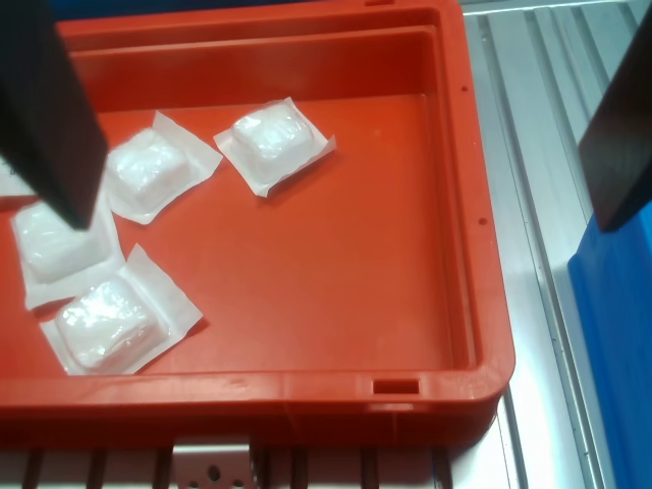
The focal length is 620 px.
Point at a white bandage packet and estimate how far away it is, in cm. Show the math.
Location: (132, 316)
Endpoints: (65, 370), (171, 281)
Size in the image = √((171 − 65)² + (370 − 281)²) = 138 px
True size ≈ 8.5 cm
Depth = focal length × true size / size in the image = 620 × 8.5 / 138 = 38.2 cm
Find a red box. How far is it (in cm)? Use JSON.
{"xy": [347, 290], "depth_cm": 41.1}
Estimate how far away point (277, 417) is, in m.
0.311
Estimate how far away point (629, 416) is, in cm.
32.3
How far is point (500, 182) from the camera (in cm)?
44.8
